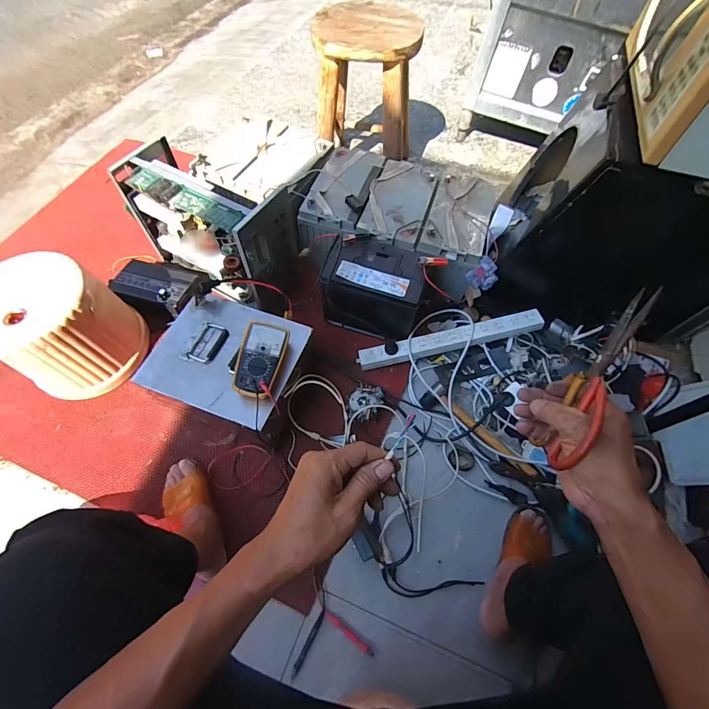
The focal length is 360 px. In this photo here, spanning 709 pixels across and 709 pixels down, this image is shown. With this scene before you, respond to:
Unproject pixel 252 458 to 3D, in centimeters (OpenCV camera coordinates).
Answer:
(-24.0, 24.3, 85.3)

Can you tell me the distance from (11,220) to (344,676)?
1.661m

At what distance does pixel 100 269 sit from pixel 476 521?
1.410 m

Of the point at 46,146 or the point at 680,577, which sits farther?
the point at 46,146

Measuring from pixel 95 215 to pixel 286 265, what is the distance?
866mm

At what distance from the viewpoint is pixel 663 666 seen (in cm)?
30.4

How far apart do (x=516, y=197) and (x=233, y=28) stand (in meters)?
2.103

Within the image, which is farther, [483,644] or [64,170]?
[64,170]

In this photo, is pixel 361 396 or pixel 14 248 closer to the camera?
pixel 361 396

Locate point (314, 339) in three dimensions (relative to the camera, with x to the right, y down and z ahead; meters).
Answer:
(-0.112, -0.042, 1.015)

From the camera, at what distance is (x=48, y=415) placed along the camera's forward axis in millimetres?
897

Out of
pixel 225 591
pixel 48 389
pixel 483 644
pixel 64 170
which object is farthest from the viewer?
pixel 64 170

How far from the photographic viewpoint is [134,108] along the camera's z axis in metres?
1.598

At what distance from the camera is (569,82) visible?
125.5 centimetres

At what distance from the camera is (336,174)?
3.469 feet

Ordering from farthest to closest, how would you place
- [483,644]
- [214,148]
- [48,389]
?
[214,148], [48,389], [483,644]

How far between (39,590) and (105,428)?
2.146 ft

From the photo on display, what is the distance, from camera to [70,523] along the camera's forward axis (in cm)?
36.7

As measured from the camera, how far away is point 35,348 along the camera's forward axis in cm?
74.6

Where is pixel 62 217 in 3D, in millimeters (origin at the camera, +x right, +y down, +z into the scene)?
(-1029, -482, 1277)

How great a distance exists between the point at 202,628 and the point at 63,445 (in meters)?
0.834

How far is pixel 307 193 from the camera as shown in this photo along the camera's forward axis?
1.014 m

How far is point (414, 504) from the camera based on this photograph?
32.39 inches
